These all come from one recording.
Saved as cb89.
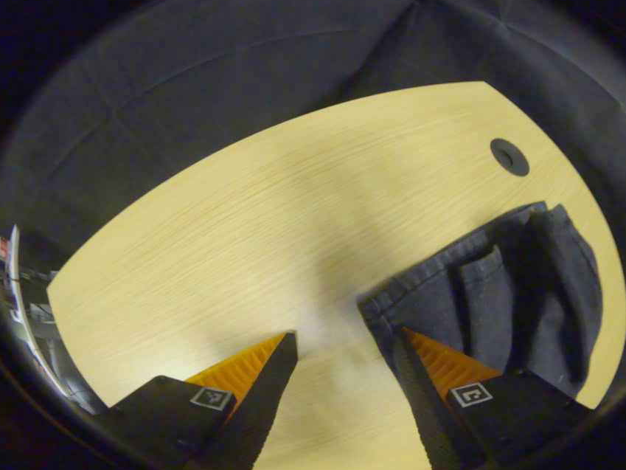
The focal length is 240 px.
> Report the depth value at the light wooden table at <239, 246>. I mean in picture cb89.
It's about 0.184 m away.
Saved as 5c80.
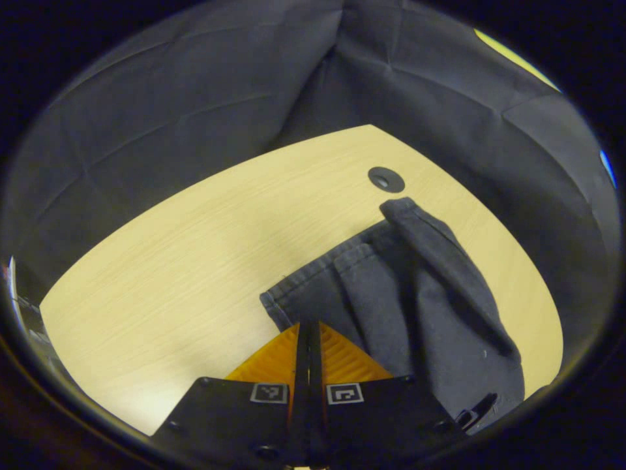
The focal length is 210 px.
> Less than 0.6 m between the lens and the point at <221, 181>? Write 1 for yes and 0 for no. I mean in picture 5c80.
1
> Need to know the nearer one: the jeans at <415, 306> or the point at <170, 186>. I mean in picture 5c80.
Closer: the jeans at <415, 306>
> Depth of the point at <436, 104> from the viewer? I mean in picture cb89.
It's 0.227 m away.
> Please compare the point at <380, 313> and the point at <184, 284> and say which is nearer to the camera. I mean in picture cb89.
The point at <380, 313>, it seems.
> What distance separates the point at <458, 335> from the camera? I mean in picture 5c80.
It's about 0.130 m away.
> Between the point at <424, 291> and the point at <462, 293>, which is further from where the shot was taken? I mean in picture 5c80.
The point at <424, 291> is farther.
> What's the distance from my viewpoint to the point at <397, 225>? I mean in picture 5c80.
I'd estimate 0.160 m.
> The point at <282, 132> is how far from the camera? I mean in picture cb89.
Roughly 0.221 m from the viewpoint.
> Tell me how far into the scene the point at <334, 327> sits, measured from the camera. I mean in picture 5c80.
The camera is 0.160 m from the point at <334, 327>.
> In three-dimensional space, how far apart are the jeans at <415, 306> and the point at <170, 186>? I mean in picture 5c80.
Close to 0.880 m.
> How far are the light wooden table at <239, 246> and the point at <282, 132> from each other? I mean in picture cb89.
Estimated: 0.137 m.
